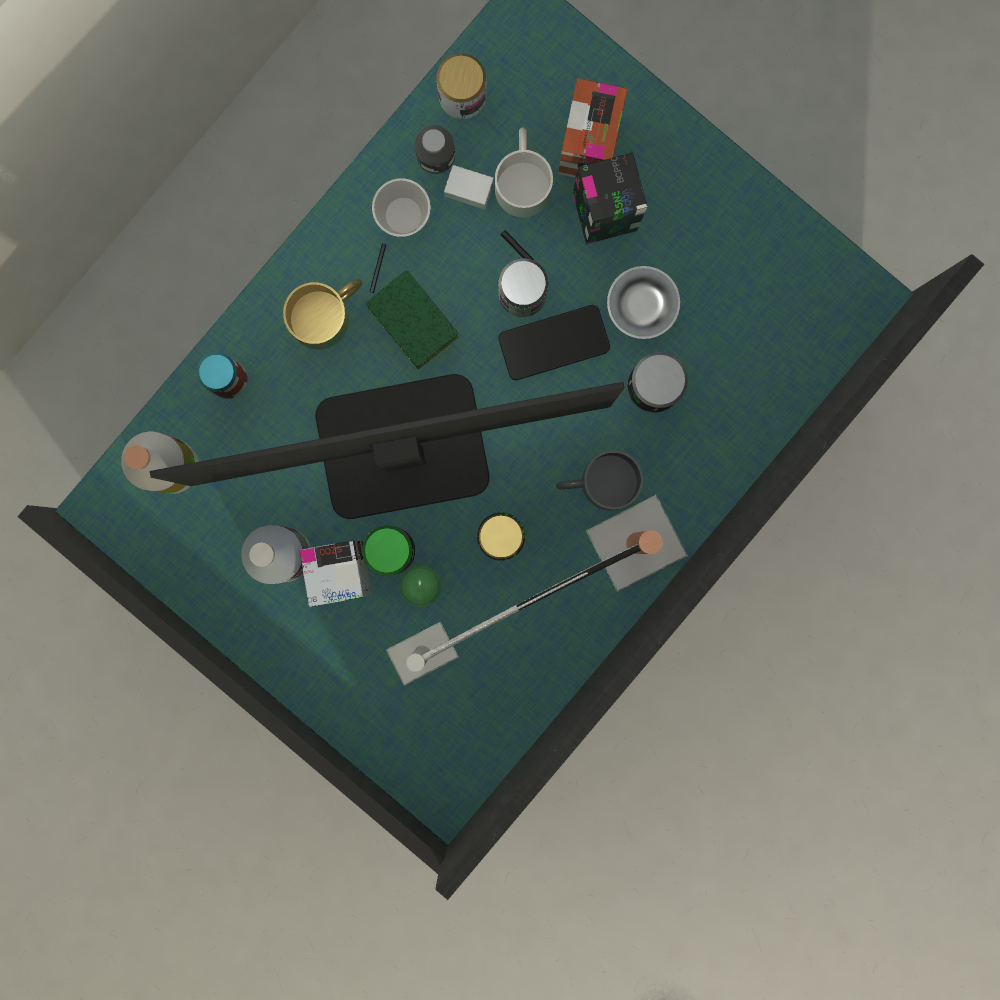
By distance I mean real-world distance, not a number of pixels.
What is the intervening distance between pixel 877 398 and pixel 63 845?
1525 mm

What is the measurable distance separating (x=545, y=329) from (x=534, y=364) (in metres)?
0.050

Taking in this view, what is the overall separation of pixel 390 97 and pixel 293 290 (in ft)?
2.659

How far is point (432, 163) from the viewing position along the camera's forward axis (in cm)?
303.4

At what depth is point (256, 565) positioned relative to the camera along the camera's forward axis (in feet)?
9.175

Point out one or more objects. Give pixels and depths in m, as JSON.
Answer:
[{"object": "can", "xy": [221, 375], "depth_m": 2.969}]

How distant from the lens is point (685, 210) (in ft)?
10.200

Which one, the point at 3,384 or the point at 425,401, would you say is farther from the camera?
the point at 3,384

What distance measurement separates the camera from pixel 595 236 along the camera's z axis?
3.049m

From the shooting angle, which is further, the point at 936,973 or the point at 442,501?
the point at 936,973

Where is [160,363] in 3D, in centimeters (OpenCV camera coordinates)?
(-55.9, -22.5, 371.8)

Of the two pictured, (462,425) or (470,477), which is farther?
(470,477)

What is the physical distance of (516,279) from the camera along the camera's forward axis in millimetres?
2984

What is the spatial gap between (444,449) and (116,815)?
101.1cm

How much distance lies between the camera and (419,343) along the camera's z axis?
10.055ft

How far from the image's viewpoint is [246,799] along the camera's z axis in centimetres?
370.1

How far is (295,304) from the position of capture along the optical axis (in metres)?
3.102

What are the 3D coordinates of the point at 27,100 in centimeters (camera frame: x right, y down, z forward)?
(-59.2, -50.1, 283.0)
